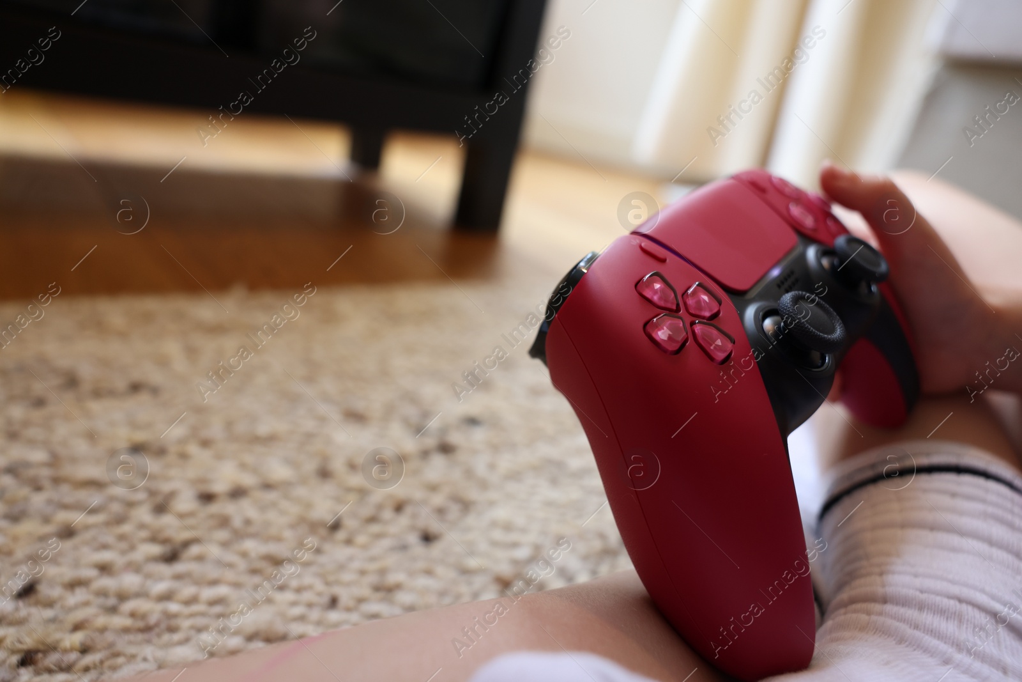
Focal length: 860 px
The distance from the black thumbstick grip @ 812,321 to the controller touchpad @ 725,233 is 3.3 centimeters.
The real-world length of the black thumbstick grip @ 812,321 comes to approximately 1.7 centimeters.
